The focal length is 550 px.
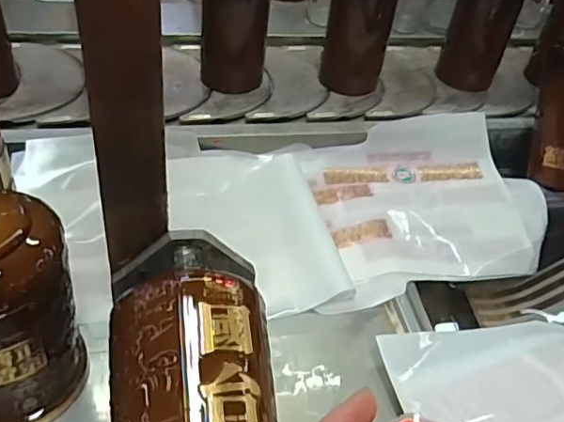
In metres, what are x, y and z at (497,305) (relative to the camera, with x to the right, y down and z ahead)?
(0.243, 0.106, 0.628)

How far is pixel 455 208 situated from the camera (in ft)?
1.976

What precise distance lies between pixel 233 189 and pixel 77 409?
0.260 m

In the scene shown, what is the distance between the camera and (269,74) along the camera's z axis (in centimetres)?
71.5

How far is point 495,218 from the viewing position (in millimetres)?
602

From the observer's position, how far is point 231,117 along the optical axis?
0.638 m

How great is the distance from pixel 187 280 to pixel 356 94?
1.535 feet

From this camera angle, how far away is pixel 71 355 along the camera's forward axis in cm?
39.9

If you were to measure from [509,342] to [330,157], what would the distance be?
0.874 feet

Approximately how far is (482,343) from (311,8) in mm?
541

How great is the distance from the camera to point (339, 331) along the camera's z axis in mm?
484

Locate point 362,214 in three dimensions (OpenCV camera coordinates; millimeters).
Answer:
(85, 3, 582)

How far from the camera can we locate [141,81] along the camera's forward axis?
290mm

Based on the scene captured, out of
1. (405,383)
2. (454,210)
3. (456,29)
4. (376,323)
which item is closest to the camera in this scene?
(405,383)

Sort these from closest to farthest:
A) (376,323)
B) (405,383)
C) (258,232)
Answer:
1. (405,383)
2. (376,323)
3. (258,232)

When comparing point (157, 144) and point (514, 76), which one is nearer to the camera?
point (157, 144)

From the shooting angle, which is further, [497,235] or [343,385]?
[497,235]

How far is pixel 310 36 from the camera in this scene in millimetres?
766

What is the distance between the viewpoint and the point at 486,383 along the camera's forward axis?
1.475 ft

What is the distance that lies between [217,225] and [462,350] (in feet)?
0.829

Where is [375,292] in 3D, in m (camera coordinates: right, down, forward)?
(0.085, 0.074, 0.508)

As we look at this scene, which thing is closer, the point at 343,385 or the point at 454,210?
the point at 343,385

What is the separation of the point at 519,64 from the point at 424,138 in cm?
27.3
